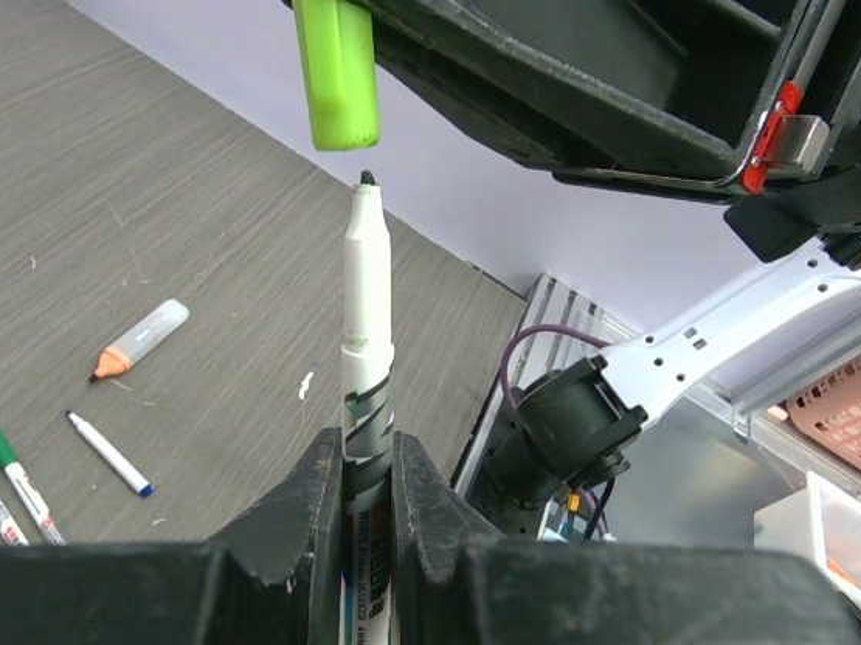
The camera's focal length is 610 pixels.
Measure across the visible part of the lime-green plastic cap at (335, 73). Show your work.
True span ≈ 1.1 cm
Edges: (305, 77), (374, 70)
Span in pixels = √((374 − 305)² + (77 − 70)²) = 69 px
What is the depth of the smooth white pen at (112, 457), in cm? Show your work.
True span ≈ 8.7 cm
Edges: (67, 412), (150, 495)
Span in pixels = √((150 − 67)² + (495 − 412)²) = 117 px
Depth = focal length × true span ÷ span in pixels = 610 × 8.7 ÷ 117 = 45.4 cm
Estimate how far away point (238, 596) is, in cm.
4.2
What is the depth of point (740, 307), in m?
0.420
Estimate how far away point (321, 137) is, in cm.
9.6
